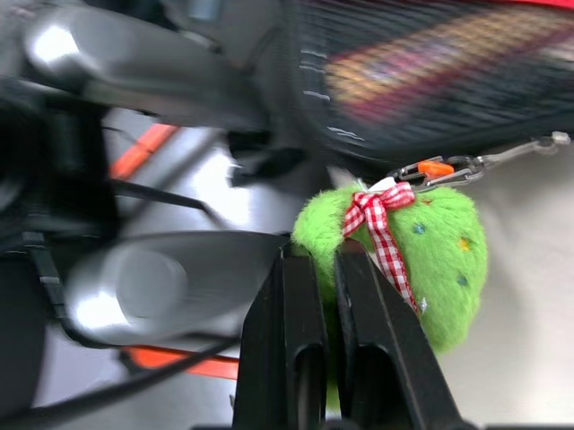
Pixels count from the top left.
Which is closer: point column 479, row 241, point column 310, row 64?
[1] point column 479, row 241
[2] point column 310, row 64
[1] point column 479, row 241

distance point column 359, row 414 and point column 383, row 80
[1] 19.7 cm
[2] 11.3 cm
[2] 11.3 cm

Need depth of point column 383, row 80 from the camera.
[1] 13.2 cm
[2] 7.2 cm
[3] 3.9 cm
[1] 13.2 cm

Is it more than 10 cm from the camera to point column 21, row 65?
[1] Yes
[2] No
[1] Yes

If I'm looking through this camera, how far away is point column 359, row 414?
[1] 21.4 cm
[2] 12.0 cm
[3] 6.7 cm
[3] 6.7 cm

